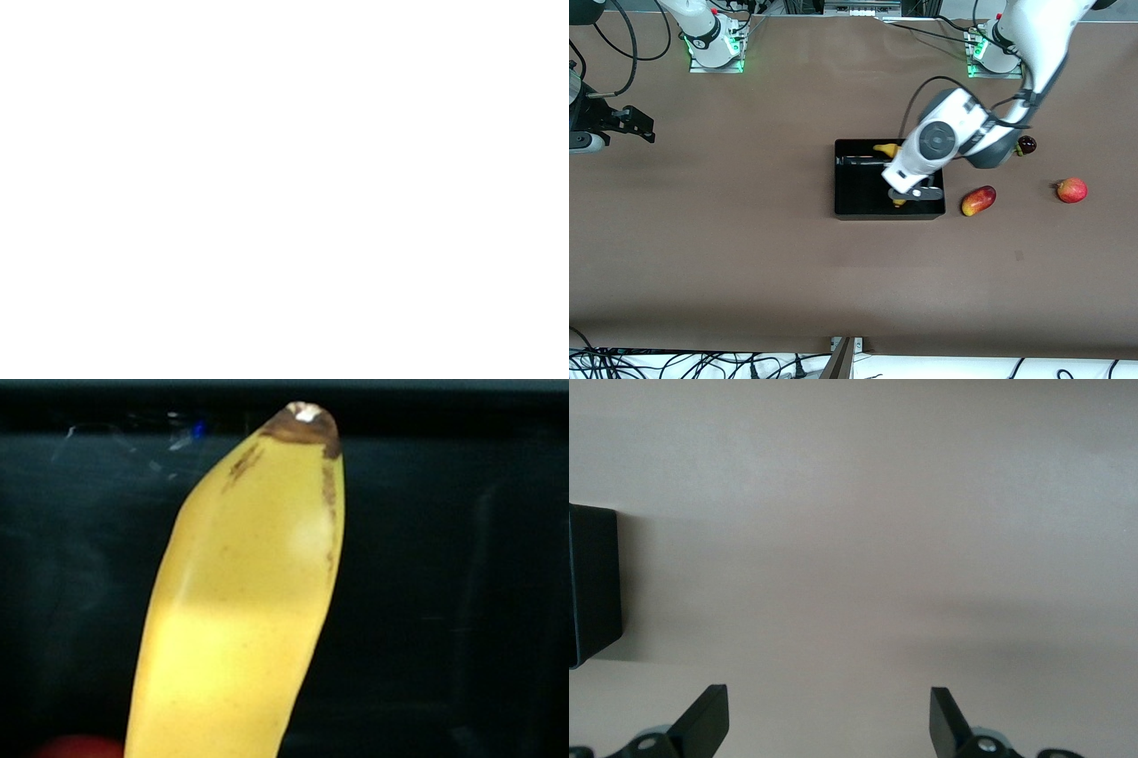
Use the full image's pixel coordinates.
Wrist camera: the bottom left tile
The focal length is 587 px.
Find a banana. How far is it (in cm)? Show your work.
Position in the image: (231, 700)
Opposite edges: (138, 664), (293, 703)
Size in the image = sqrt((293 - 138)**2 + (703 - 664)**2) = 160 px
Physical size ~ 3.2 cm
Depth = focal length * physical size / size in the image = 587 * 3.2 / 160 = 11.7 cm
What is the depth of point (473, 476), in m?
0.274
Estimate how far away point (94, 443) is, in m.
0.264
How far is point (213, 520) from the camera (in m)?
0.109
